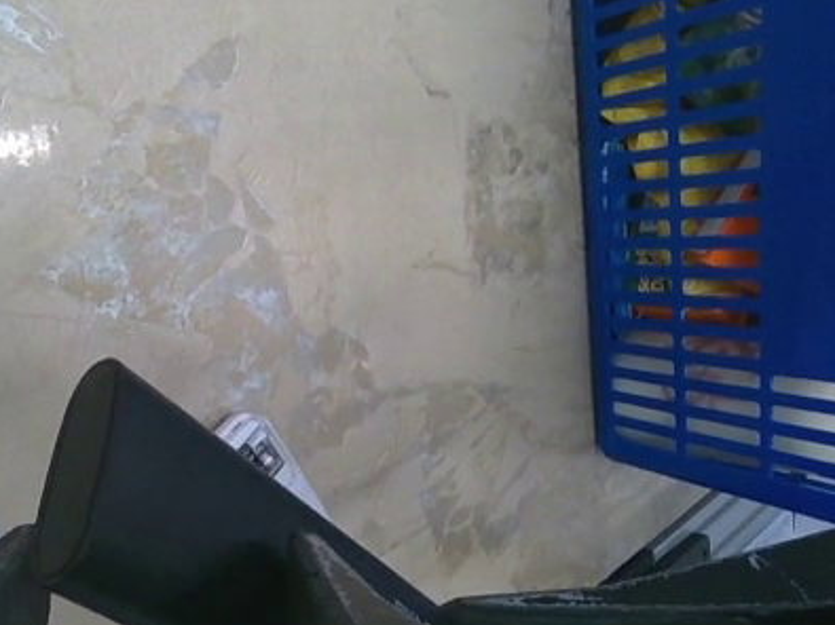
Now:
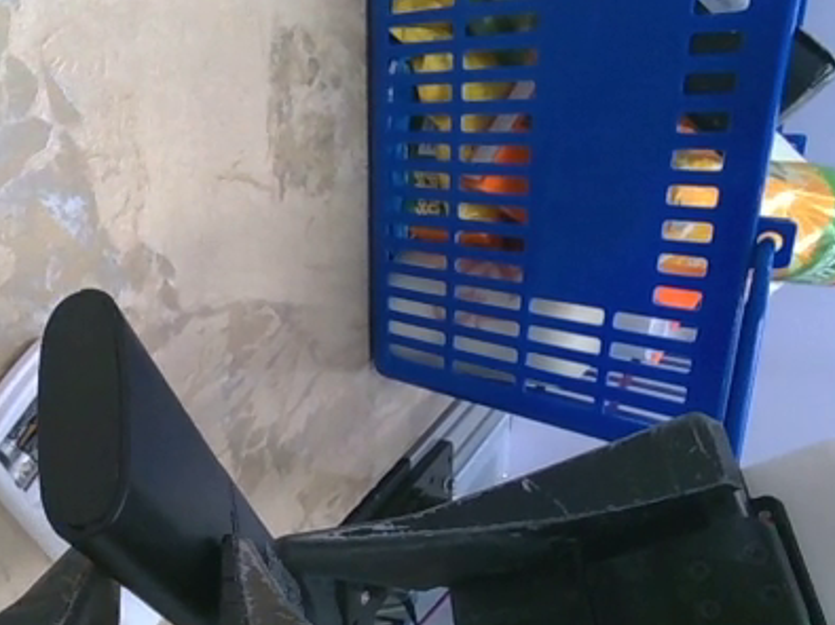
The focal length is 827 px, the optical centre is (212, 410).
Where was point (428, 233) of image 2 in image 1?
[652, 310]
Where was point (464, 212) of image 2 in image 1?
[690, 287]
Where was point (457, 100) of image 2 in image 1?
[675, 175]
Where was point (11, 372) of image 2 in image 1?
hidden
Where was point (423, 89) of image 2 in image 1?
[639, 167]
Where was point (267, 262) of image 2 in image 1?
[468, 344]
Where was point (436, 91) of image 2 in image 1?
[653, 168]
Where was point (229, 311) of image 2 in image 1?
[427, 391]
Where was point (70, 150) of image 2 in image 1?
[264, 250]
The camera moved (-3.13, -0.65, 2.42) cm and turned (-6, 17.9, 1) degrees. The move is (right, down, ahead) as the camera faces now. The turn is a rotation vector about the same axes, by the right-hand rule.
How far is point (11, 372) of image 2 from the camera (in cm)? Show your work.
Same point in image 1: hidden, so can't triangulate
Depth ≈ 26.9 cm
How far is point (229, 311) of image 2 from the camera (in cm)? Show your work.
Same point in image 1: (427, 391)
Lens distortion: small
Without the rotation = (427, 391) rotated by (6, -17.9, -1) degrees = (163, 304)
Disparity in x = 163 − 229 = -66 px
Pixels from centre = 163 − 212 = -49 px
Depth = (focal length × move right − pixels from centre × move ahead) / disparity = (827 × (-3.13) − (-49) × 2.42) / (-66) = (-2588.51 − (-118.58)) / (-66) = -2469.93 / (-66) = 37.4 cm
